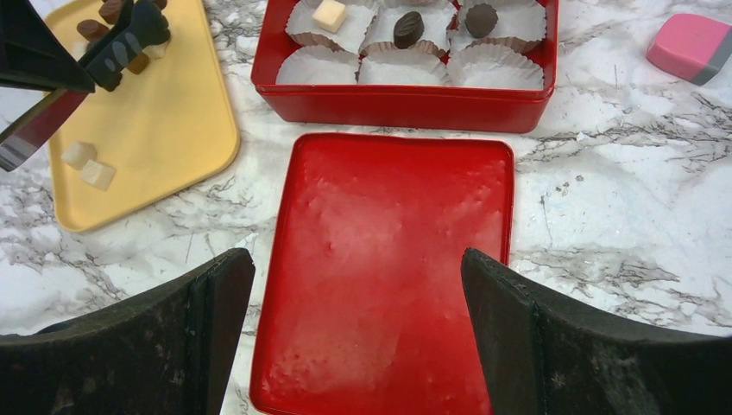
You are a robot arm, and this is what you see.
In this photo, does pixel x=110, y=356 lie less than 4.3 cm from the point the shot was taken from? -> no
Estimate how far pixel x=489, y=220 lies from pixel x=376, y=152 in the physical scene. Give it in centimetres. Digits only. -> 11.7
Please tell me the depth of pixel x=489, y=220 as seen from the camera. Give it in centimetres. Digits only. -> 31.4
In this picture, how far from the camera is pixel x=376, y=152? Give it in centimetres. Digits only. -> 34.8
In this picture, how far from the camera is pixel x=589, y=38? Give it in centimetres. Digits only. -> 33.5
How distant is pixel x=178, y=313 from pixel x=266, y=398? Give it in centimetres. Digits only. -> 26.5
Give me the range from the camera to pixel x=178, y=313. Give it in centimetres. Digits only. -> 9.3
